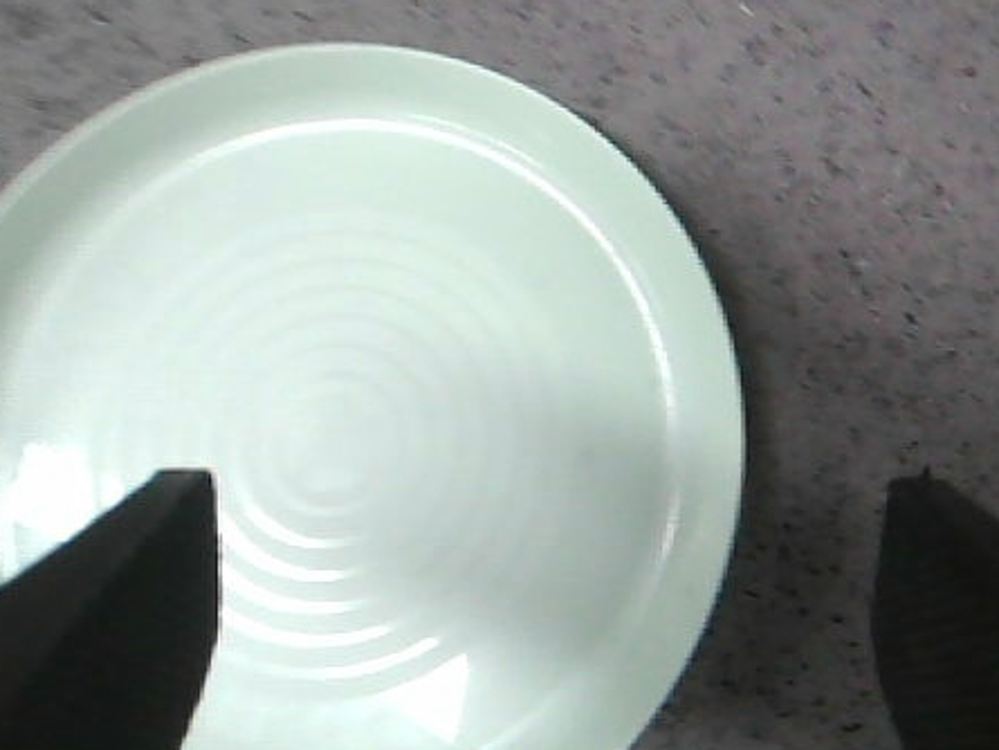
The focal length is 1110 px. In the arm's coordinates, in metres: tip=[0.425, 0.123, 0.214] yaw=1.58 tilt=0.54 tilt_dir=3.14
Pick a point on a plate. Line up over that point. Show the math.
Plate: pixel (351, 279)
Spot straight below the gripper: (538, 502)
Offset right in the image ≈ -0.048 m
Offset up in the image ≈ 0.053 m
Image right, in the arm's axes = (cos(yaw), sin(yaw)) = (cos(1.58), sin(1.58)) = (-0.009, 1.000)
Image up, in the arm's axes = (-sin(yaw), cos(yaw)) = (-1.000, -0.009)
Move = offset right · image right + offset up · image up = -0.048 · (-0.009, 1.000) + 0.053 · (-1.000, -0.009) = (-0.053, -0.048) m
Target = tip + move = (0.425, 0.123) + (-0.053, -0.048) = (0.372, 0.075) m
Length of the move = √((-0.053)² + (-0.048)²) = 0.072 m
Lined up before the move (within 0.02 m)? 0.072 ≥ 0.02, so no
